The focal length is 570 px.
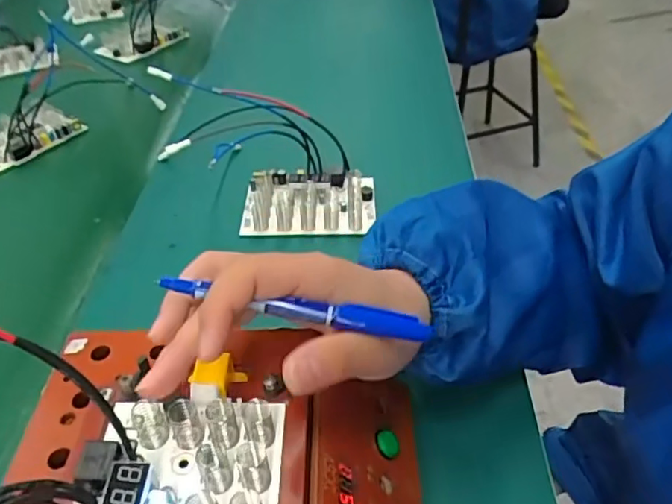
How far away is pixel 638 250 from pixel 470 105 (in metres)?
2.290

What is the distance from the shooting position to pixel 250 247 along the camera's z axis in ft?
1.753

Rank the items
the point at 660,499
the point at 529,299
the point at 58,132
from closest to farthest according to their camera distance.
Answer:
the point at 660,499 < the point at 529,299 < the point at 58,132

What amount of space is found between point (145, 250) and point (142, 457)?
277 mm

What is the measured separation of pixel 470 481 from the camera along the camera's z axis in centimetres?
34.8

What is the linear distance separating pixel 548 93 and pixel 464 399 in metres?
2.478

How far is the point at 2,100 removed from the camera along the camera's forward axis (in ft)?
2.634

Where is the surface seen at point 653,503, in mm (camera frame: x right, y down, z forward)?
(178, 141, 321)

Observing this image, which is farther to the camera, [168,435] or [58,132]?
[58,132]

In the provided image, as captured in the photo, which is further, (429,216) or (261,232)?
(261,232)

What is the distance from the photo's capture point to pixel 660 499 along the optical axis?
0.306 m

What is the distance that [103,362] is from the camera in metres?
0.334

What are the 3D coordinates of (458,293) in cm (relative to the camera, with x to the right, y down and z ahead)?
(7.1, 2.4, 33.3)

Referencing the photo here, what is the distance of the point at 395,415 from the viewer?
34.7cm

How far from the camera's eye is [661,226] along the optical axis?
1.149 feet

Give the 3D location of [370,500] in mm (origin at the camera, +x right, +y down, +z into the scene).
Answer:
(18, 130, 299)

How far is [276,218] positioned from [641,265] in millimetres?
310

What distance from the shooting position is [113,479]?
0.244 m

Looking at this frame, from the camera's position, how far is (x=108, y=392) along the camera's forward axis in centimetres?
30.1

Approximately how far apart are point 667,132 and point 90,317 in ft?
1.472

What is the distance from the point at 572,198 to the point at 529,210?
0.042 meters

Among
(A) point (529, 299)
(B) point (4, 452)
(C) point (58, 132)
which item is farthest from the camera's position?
(C) point (58, 132)

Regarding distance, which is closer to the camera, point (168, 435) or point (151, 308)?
point (168, 435)
